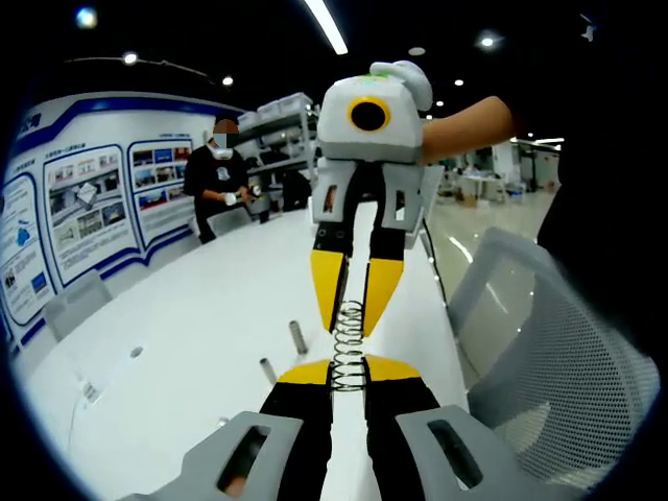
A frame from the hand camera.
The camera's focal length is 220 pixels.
Find the distance between the person @ (220, 176) and the spot at pixel (167, 179).
Options: 786 millimetres | 1693 millimetres | 1154 millimetres
-> 1154 millimetres
Find the depth of the spot at pixel (270, 118).
Options: 2069 millimetres | 6494 millimetres | 3666 millimetres
-> 2069 millimetres
How far is the person @ (220, 176) from where the picture was taken?
Options: 1336 millimetres | 2735 millimetres
-> 1336 millimetres
What distance is the spot at pixel (167, 179) from the camera at?
Options: 3338 millimetres | 6329 millimetres | 1761 millimetres
-> 1761 millimetres
Pick the nearer of the spot at pixel (200, 128) and the spot at pixel (320, 270).
Options: the spot at pixel (200, 128) | the spot at pixel (320, 270)
-> the spot at pixel (320, 270)
The spot at pixel (412, 89) is how far from the camera?
Options: 337 millimetres | 200 millimetres | 119 millimetres
-> 119 millimetres
Is the spot at pixel (371, 338) in front of the spot at pixel (214, 312), as seen from the camera?
Options: No | Yes
-> Yes
What's the length of the vector from the spot at pixel (270, 118) to the spot at pixel (320, 270)?
Options: 4947 millimetres | 2609 millimetres | 1376 millimetres | 9378 millimetres
-> 2609 millimetres
